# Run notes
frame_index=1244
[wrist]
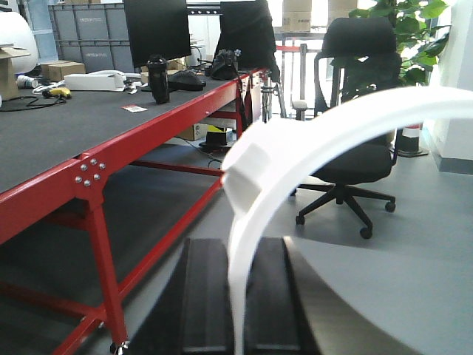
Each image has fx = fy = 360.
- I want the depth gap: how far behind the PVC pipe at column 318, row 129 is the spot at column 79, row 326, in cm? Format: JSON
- {"answer_cm": 123}
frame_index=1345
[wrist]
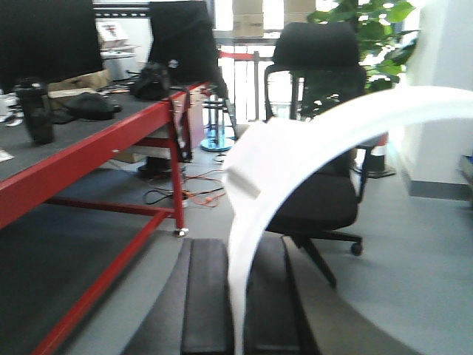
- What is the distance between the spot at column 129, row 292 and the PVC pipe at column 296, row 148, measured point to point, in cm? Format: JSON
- {"answer_cm": 170}
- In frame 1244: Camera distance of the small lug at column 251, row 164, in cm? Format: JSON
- {"answer_cm": 10}
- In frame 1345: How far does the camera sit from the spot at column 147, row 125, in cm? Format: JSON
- {"answer_cm": 155}
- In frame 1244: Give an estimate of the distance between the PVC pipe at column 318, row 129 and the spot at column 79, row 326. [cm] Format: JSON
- {"answer_cm": 149}
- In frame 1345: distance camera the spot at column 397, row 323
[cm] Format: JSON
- {"answer_cm": 143}
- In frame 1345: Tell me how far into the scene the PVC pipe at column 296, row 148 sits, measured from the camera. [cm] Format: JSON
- {"answer_cm": 9}
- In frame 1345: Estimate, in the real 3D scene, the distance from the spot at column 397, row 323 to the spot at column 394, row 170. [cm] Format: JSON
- {"answer_cm": 143}
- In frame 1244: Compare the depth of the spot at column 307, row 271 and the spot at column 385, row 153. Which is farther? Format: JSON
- {"answer": "spot at column 385, row 153"}
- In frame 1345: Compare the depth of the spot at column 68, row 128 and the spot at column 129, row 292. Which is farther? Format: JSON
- {"answer": "spot at column 129, row 292"}
